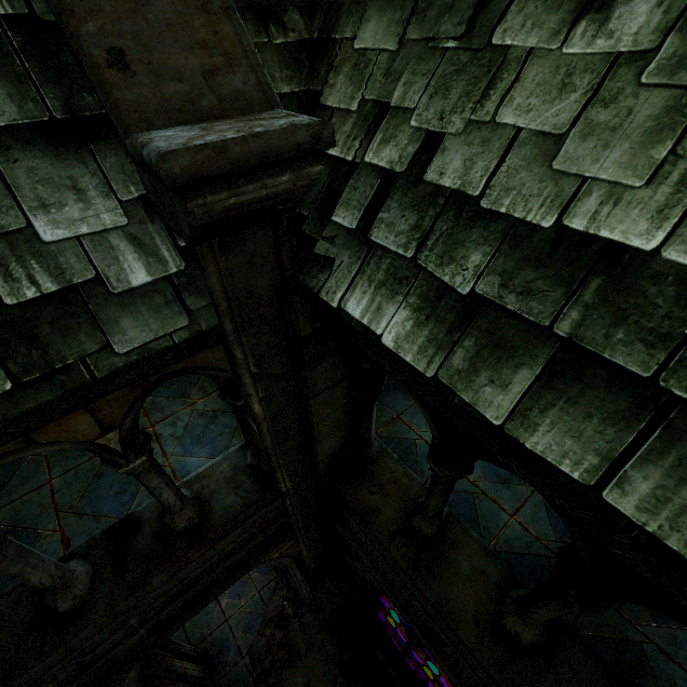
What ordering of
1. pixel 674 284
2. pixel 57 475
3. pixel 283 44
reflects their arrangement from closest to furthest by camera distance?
1. pixel 674 284
2. pixel 283 44
3. pixel 57 475

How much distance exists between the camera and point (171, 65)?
4.55 feet

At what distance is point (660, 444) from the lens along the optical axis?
1.10m

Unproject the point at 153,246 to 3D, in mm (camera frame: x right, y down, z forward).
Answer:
(-1028, -525, 1873)

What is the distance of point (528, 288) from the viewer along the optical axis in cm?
138

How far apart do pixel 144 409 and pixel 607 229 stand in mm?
6210

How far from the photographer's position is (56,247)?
1.68 m

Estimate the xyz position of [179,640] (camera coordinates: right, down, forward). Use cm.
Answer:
(-356, 645, 751)

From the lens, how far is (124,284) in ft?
5.88

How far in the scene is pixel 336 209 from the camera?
82.0 inches

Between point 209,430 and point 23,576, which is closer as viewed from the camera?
point 23,576

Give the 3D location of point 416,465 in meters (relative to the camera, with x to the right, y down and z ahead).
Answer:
(1.00, 1.66, 4.72)

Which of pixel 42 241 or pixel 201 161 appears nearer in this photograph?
pixel 201 161

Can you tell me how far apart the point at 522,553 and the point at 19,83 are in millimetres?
5544

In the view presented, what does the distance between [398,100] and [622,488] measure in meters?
2.07

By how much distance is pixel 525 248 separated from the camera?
141 cm

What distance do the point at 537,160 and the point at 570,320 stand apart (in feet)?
2.26

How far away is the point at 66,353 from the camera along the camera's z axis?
1.66 meters

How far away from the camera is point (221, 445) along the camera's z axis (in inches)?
200

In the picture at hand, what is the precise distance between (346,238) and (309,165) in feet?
1.92

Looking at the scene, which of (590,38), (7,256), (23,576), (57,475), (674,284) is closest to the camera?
(674,284)

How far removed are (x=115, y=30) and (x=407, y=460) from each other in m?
4.78

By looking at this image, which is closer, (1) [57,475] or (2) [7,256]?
(2) [7,256]
